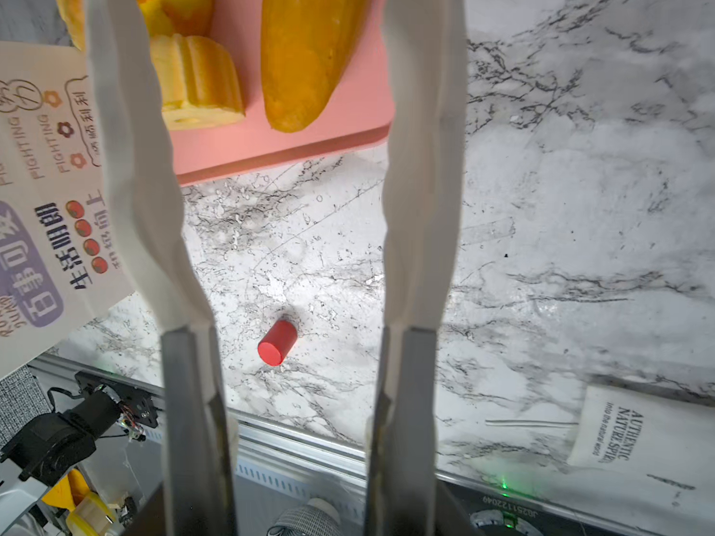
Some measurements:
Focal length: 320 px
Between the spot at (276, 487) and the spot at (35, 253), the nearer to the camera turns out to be the spot at (35, 253).
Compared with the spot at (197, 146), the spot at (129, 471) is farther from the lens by 35 cm.
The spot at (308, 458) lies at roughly 43 cm from the camera.
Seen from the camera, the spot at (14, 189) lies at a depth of 20 cm.
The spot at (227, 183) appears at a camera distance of 30 cm.
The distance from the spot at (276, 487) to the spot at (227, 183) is 42 cm.
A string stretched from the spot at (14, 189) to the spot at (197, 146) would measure 14 cm.
